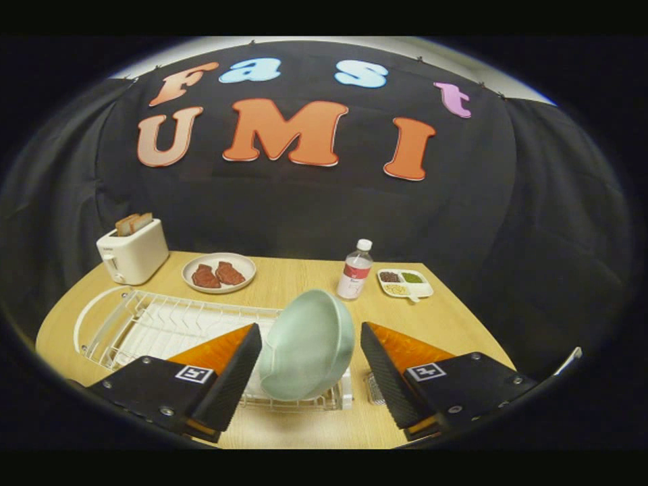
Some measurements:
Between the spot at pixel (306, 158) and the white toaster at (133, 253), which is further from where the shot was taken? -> The spot at pixel (306, 158).
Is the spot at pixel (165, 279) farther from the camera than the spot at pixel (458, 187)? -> No.
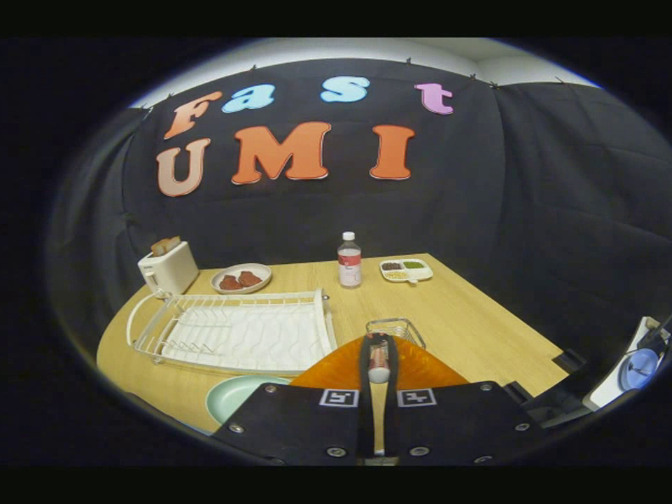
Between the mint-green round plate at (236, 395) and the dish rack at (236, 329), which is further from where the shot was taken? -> The dish rack.
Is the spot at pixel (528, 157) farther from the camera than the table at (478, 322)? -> Yes.
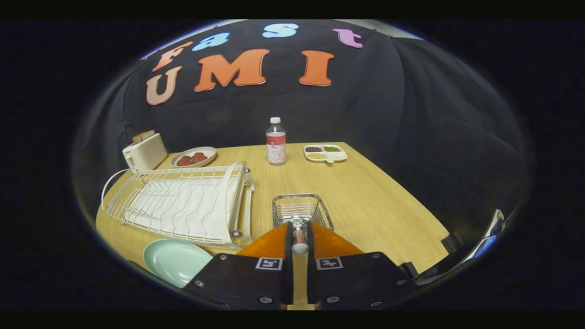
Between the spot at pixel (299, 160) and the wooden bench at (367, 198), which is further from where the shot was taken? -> The spot at pixel (299, 160).
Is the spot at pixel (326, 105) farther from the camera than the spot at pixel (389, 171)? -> No.
